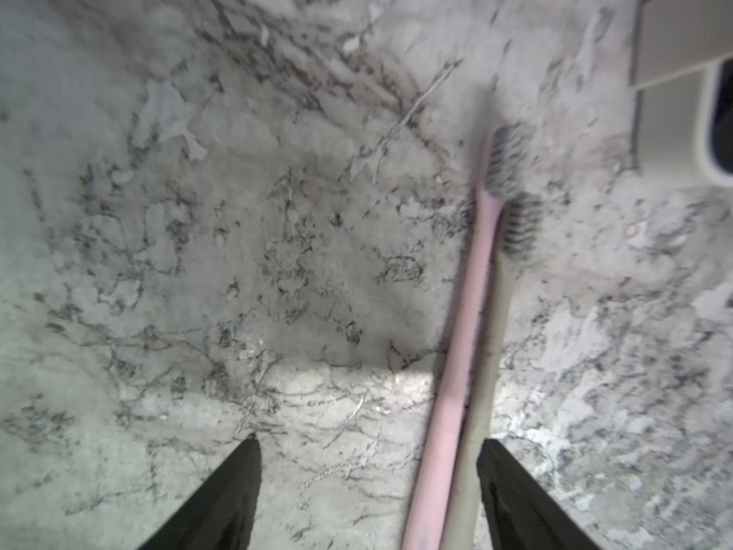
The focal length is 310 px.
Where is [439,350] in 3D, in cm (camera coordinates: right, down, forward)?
(2.6, 2.6, 11.2)

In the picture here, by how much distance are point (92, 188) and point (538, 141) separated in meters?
0.134

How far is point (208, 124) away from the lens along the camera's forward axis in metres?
0.087

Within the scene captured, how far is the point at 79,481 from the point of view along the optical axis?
11.2 cm

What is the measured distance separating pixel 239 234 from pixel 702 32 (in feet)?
0.427

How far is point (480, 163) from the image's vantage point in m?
0.096

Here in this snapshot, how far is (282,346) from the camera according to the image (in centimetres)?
10.6

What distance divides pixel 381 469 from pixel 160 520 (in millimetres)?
90

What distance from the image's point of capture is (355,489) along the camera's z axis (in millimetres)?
125

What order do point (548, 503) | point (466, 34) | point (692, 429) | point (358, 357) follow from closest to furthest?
point (548, 503), point (466, 34), point (358, 357), point (692, 429)

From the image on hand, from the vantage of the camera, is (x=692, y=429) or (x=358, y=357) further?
(x=692, y=429)

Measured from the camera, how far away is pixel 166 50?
3.24 inches

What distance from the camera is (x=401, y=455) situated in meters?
0.122

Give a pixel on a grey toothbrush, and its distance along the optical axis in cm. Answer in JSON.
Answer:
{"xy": [492, 343], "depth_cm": 10.7}

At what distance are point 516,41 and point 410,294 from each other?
0.250 ft

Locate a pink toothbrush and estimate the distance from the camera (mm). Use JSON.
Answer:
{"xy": [461, 343], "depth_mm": 107}

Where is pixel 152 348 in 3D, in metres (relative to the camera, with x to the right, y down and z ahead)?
(-0.072, 0.023, 0.102)

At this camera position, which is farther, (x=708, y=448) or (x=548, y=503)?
(x=708, y=448)

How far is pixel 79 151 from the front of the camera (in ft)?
0.282
